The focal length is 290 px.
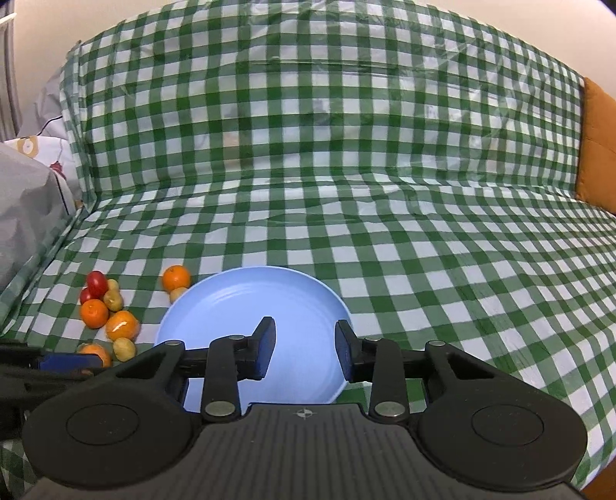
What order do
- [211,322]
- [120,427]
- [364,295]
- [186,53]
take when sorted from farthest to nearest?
[186,53] > [364,295] > [211,322] > [120,427]

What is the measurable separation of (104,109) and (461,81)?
80.4cm

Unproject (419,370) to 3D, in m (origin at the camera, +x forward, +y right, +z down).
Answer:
(0.086, 0.038, 0.038)

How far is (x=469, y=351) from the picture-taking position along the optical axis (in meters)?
0.271

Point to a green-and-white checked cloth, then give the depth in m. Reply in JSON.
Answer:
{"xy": [347, 192], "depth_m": 0.520}

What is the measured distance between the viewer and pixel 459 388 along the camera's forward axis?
0.060 meters

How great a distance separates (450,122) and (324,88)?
293mm

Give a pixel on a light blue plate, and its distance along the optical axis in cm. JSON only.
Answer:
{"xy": [239, 308], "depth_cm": 31.8}

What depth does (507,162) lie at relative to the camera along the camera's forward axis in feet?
1.895

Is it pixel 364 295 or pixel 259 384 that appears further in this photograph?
pixel 364 295

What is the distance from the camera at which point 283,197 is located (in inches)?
20.18

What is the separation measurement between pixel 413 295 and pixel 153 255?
1.227ft

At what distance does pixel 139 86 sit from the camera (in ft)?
1.476

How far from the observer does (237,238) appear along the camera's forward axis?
0.426 m

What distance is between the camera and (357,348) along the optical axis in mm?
99

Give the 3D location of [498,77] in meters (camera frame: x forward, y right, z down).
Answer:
(0.487, 0.481, -0.450)

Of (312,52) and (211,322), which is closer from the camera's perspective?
(211,322)

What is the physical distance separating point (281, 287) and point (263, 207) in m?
0.200

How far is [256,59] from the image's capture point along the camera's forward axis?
0.458m
